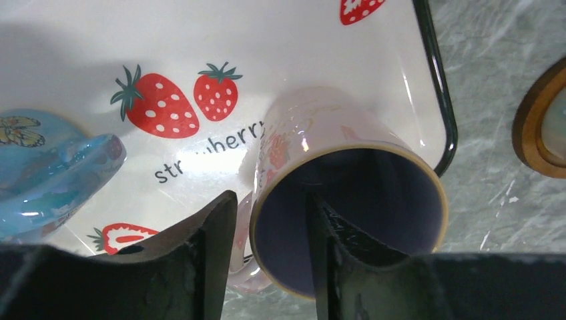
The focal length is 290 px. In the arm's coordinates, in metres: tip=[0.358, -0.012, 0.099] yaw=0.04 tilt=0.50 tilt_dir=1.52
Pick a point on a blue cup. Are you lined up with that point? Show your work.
Blue cup: at (47, 180)
Where the gripper would land: (269, 141)
Gap right in the image ≈ -0.112 m
Gap up in the image ≈ 0.008 m (measured in the arm's xy plane; from this camera angle, the point appears below the landing spot)
Image right, in the arm's axes = (cos(yaw), sin(yaw)) = (cos(0.04), sin(0.04)) = (0.999, 0.040)
Image up, in the arm's axes = (-sin(yaw), cos(yaw)) = (-0.040, 0.999)
Move = gap right · image right + gap up · image up = -0.112 · (0.999, 0.040) + 0.008 · (-0.040, 0.999) = (-0.112, 0.004) m
Goal = tip + move = (0.358, -0.012) + (-0.112, 0.004) = (0.246, -0.008) m
Distance to move = √((-0.112)² + 0.004²) = 0.112 m
Lined up (within 0.02 m)? 0.112 ≥ 0.02, so no
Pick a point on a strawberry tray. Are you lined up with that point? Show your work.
Strawberry tray: at (437, 87)
Where the gripper would land: (269, 141)
Gap right in the image ≈ 0.119 m
Gap up in the image ≈ 0.046 m
Image right, in the arm's axes = (cos(yaw), sin(yaw)) = (cos(0.04), sin(0.04)) = (0.999, 0.040)
Image up, in the arm's axes = (-sin(yaw), cos(yaw)) = (-0.040, 0.999)
Move = gap right · image right + gap up · image up = 0.119 · (0.999, 0.040) + 0.046 · (-0.040, 0.999) = (0.117, 0.051) m
Goal = tip + move = (0.358, -0.012) + (0.117, 0.051) = (0.475, 0.039) m
Distance to move = √(0.117² + 0.051²) = 0.128 m
Lined up (within 0.02 m)? 0.128 ≥ 0.02, so no
